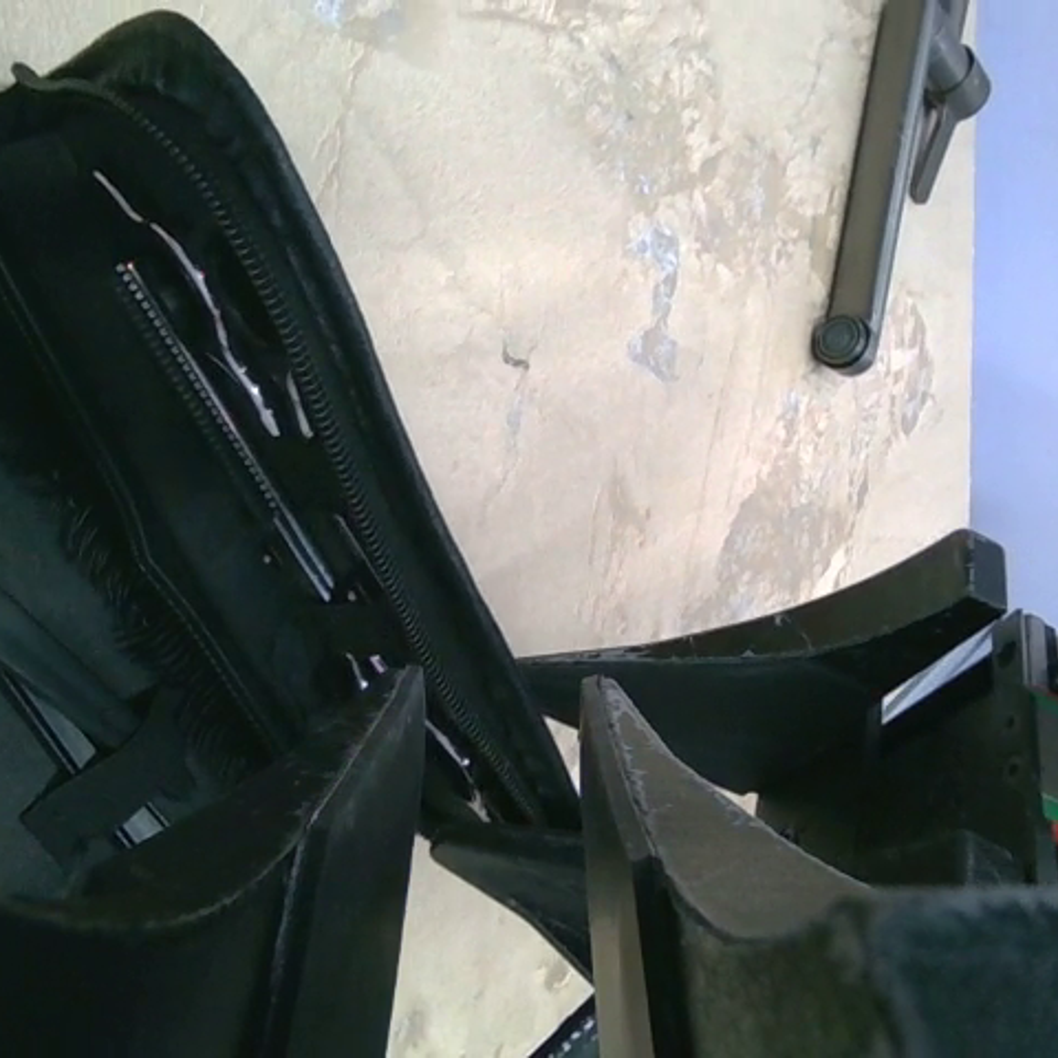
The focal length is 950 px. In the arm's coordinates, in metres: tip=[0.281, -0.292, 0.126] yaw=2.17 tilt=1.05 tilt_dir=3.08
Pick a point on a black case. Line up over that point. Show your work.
Black case: pixel (25, 541)
Spot straight below the gripper: (185, 614)
Offset right in the picture ≈ -0.033 m
Offset up in the picture ≈ 0.019 m
Picture right, in the arm's axes = (cos(yaw), sin(yaw)) = (cos(2.17), sin(2.17)) = (-0.564, 0.826)
Picture up, in the arm's axes = (-sin(yaw), cos(yaw)) = (-0.826, -0.564)
Move = offset right · picture right + offset up · picture up = -0.033 · (-0.564, 0.826) + 0.019 · (-0.826, -0.564) = (0.003, -0.038) m
New position = tip + move = (0.281, -0.292) + (0.003, -0.038) = (0.284, -0.330) m
Distance to move = √(0.003² + (-0.038)²) = 0.038 m
Lined up before the move (within 0.02 m)? 0.038 ≥ 0.02, so no
